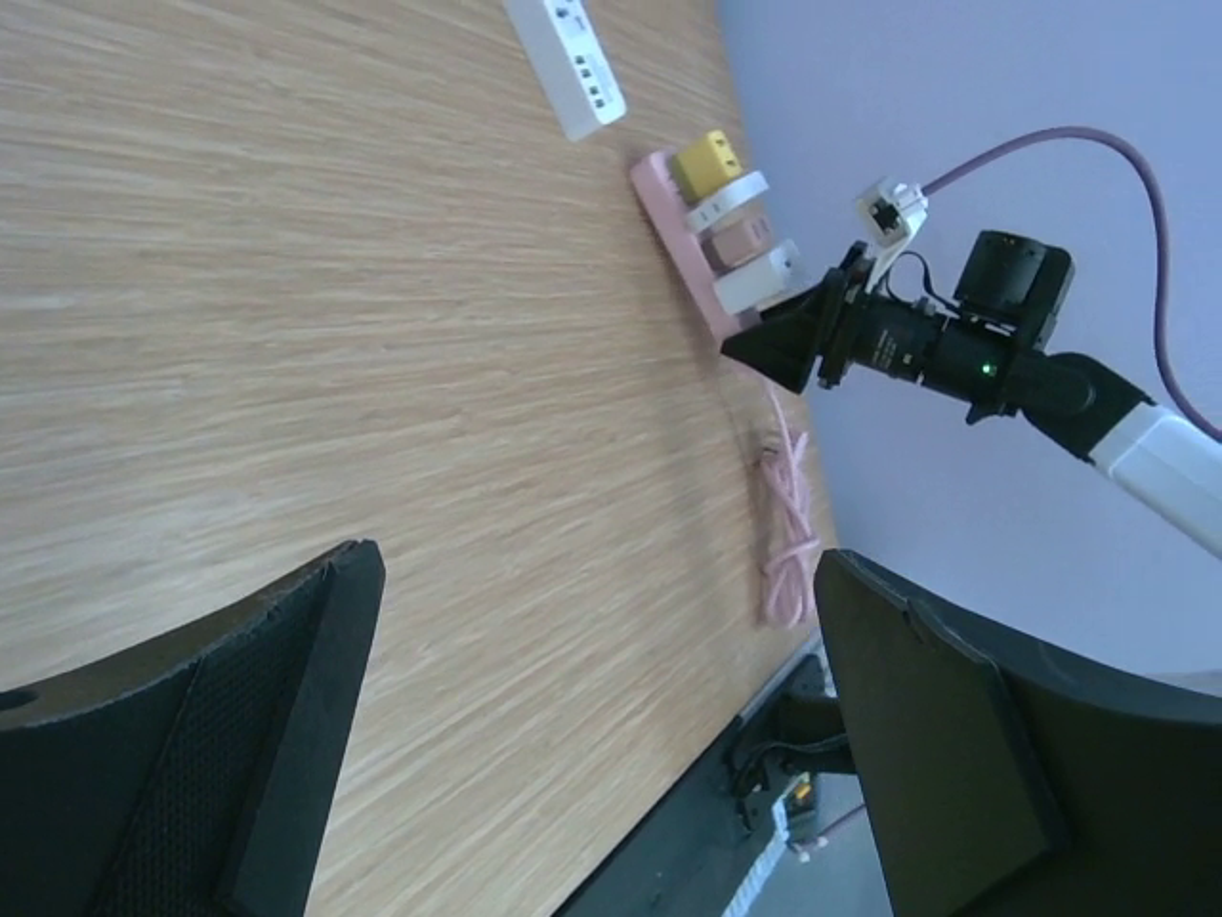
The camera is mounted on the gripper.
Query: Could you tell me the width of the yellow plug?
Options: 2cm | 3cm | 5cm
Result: 5cm
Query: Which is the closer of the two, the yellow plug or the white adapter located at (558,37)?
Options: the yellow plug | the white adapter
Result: the white adapter
